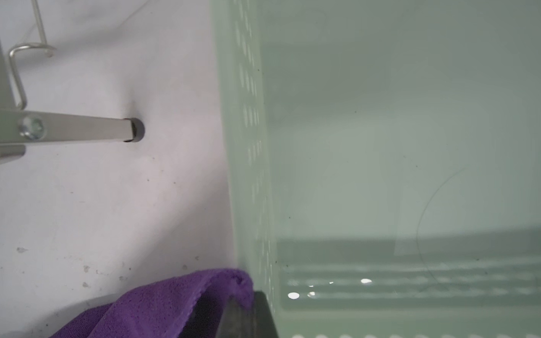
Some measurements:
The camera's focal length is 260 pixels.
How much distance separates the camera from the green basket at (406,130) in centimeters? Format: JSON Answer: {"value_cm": 15.9}
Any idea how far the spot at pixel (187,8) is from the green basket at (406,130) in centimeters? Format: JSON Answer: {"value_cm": 15.3}
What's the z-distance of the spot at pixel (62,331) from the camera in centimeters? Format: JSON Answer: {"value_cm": 18.1}
